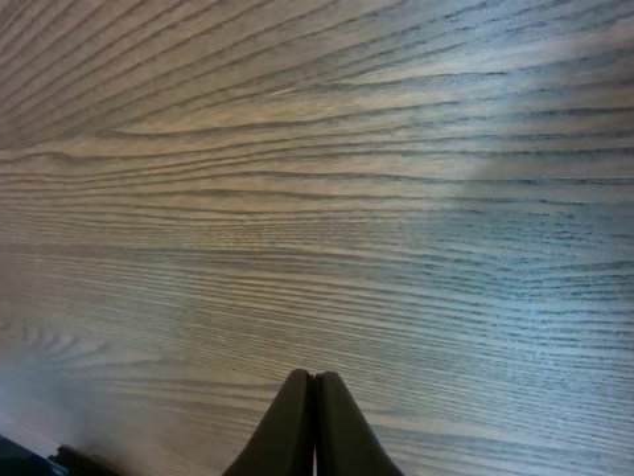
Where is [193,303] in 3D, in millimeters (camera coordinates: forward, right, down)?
(268, -77, 41)

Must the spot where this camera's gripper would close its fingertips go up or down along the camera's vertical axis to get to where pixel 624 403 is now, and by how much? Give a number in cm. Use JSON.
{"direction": "down", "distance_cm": 2.9}

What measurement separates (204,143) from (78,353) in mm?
288

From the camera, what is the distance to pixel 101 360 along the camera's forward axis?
1.217ft

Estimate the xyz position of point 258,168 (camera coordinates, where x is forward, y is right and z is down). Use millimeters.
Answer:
(198, -27, -32)

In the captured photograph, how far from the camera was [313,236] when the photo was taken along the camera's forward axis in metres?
0.20

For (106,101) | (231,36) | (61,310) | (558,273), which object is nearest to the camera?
(558,273)

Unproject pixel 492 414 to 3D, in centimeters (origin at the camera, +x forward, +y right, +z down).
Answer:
(19.5, 7.9, 8.0)

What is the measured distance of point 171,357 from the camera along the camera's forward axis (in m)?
0.31

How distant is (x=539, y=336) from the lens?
0.549 feet

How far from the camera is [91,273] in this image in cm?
31.3

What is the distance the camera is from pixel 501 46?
13.2 cm

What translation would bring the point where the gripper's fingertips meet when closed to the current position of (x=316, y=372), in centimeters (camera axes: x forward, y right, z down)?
(14.5, 0.1, 4.0)

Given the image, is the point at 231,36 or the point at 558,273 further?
the point at 231,36

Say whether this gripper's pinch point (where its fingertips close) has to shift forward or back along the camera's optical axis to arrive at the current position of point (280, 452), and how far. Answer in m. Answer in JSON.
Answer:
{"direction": "back", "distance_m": 0.036}

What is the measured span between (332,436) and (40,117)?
28.3cm

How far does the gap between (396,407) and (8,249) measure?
0.35 meters

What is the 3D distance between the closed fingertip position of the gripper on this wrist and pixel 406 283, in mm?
101

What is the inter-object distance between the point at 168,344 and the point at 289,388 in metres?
0.25

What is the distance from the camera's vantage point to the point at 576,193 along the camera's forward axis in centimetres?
14.0

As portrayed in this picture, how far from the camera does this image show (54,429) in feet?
1.72

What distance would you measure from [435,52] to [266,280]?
0.14 meters

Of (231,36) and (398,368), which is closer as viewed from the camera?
(231,36)

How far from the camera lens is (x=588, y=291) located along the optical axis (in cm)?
15.1

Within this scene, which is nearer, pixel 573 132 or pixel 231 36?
pixel 573 132

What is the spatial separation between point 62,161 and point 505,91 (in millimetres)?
259

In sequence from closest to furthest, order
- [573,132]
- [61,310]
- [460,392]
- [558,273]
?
[573,132] → [558,273] → [460,392] → [61,310]
